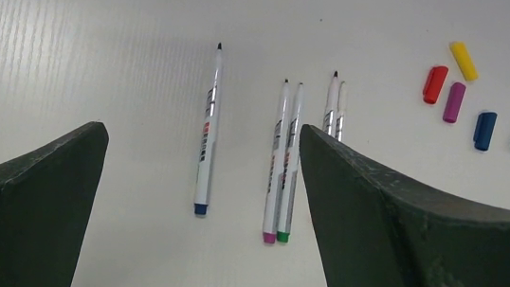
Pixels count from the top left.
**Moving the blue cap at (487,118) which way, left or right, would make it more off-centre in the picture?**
Right.

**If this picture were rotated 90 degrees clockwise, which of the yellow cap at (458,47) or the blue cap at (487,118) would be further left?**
The blue cap.

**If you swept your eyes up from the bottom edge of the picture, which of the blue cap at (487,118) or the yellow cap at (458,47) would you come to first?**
The blue cap.

